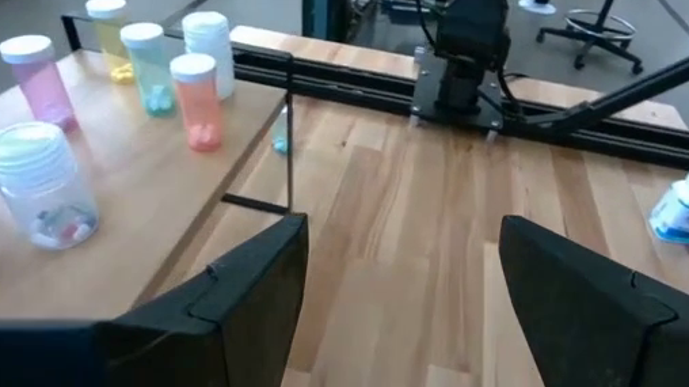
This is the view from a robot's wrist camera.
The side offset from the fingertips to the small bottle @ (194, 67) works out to 4.7 in to the left.
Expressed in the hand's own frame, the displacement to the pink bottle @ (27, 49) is 8.7 in to the left, 1.1 in up and 6.9 in forward.
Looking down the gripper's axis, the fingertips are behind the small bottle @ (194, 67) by 6.8 in.
